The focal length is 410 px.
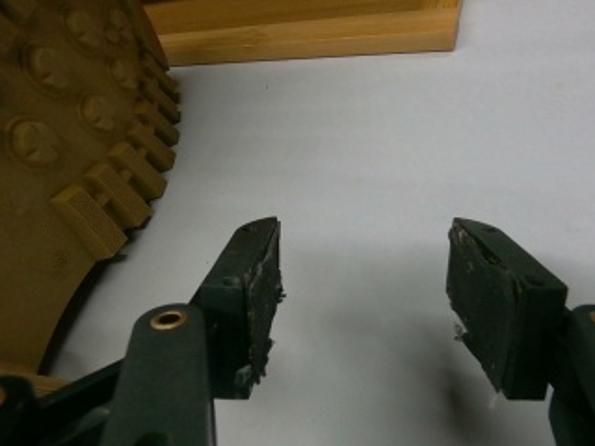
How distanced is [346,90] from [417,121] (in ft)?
0.143

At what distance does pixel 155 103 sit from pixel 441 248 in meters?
0.148

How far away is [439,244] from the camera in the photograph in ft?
0.431

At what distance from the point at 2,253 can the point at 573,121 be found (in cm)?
19.7

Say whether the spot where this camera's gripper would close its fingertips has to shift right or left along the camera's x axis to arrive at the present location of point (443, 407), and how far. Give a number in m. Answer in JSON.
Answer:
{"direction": "right", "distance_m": 0.021}

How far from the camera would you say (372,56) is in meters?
0.203

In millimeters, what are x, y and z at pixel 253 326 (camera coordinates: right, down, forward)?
(-8, 19, 75)

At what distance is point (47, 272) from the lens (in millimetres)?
142

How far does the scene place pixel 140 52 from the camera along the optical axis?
19.7 cm

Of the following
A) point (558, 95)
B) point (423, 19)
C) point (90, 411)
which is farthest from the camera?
point (423, 19)

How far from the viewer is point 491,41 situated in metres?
0.182

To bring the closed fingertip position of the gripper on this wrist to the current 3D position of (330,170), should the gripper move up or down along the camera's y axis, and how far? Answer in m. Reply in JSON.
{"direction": "up", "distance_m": 0.028}

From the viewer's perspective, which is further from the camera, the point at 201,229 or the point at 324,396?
the point at 201,229

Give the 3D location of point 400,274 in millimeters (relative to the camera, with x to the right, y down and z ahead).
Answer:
(34, 17, 130)

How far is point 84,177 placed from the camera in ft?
0.500

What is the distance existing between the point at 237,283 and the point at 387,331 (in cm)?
6.5

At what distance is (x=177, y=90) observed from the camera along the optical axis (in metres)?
0.244

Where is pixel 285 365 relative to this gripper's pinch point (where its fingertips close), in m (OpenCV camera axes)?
(-0.022, 0.037, 0.014)

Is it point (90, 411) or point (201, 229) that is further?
point (201, 229)

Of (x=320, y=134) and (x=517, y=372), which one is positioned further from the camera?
(x=320, y=134)

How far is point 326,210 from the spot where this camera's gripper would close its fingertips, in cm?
4.6

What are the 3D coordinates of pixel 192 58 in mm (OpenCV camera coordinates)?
(-63, -100, 250)

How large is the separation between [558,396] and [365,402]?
58 millimetres

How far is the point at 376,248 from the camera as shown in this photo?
13.9 cm

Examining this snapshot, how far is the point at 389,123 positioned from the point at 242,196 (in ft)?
0.231

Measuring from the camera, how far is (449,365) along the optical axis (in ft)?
0.359

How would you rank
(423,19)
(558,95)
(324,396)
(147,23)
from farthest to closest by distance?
(147,23)
(423,19)
(558,95)
(324,396)
